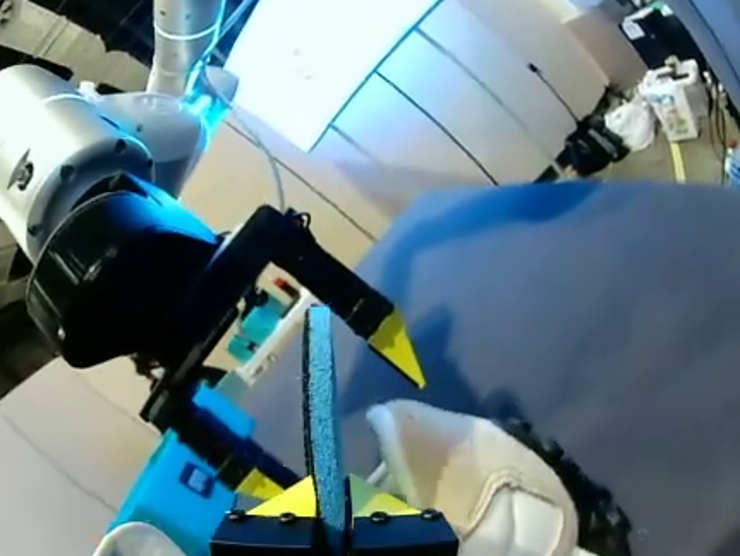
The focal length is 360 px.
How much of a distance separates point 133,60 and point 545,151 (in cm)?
436.7

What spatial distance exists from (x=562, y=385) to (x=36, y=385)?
2.701 meters

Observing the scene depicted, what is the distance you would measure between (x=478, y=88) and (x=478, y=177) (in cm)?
58.1

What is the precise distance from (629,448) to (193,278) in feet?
0.729

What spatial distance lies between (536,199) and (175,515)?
618 mm

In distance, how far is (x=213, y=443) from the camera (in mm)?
159

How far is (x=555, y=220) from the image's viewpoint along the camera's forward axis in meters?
0.339

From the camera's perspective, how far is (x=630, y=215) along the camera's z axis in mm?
243

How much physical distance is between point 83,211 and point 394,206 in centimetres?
220.1

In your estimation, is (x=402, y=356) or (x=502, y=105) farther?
(x=502, y=105)

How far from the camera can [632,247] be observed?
8.71 inches

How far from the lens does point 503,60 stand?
189.9 centimetres

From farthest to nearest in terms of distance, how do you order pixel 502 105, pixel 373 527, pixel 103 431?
pixel 103 431
pixel 502 105
pixel 373 527

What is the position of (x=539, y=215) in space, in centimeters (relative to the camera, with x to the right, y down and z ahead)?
(19.0, -7.5, 37.3)

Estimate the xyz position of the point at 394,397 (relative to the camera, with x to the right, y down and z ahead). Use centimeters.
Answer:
(2.5, 11.9, 35.0)

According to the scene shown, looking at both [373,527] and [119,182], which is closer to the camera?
[373,527]

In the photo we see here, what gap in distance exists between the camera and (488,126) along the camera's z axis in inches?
80.59

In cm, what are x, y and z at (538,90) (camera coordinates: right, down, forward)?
(109.8, -125.6, 195.4)

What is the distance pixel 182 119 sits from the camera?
0.871 feet

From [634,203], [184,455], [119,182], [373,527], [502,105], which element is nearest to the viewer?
[373,527]

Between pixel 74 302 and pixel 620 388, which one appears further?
pixel 620 388

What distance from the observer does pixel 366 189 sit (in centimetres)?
220.0

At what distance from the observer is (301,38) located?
1365 mm
